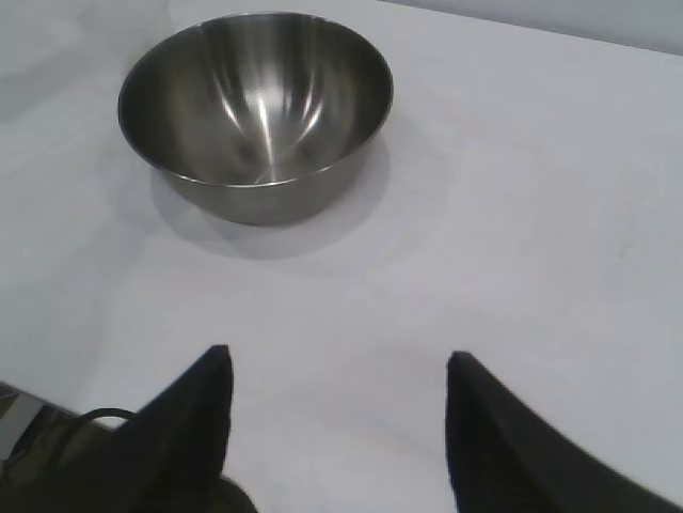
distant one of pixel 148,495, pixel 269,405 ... pixel 269,405
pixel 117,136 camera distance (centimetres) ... 48.2
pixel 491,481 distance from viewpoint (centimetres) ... 9.2
